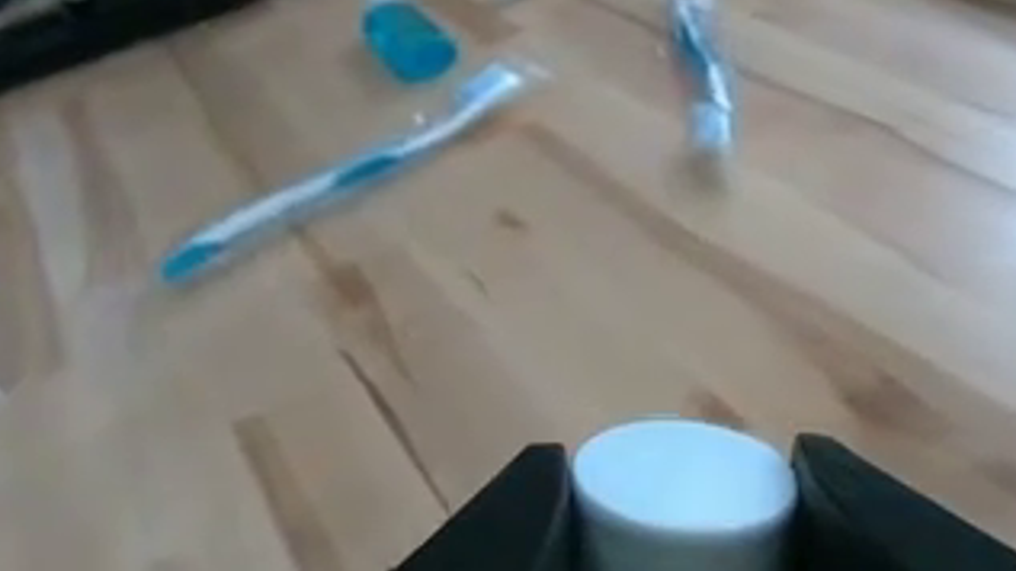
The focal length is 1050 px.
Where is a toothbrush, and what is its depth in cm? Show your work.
Pixel: (498, 81)
Edge pixels: (163, 278), (523, 74)
Apparent size = √((523 − 163)² + (278 − 74)²) = 414 px
Actual size ≈ 18.8 cm
Distance from the camera = focal length × actual size / apparent size = 1050 × 18.8 / 414 = 47.7 cm
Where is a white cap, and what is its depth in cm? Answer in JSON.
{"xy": [684, 489], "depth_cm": 10.3}
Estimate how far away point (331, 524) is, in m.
0.307
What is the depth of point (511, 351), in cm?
35.6
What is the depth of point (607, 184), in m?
0.428
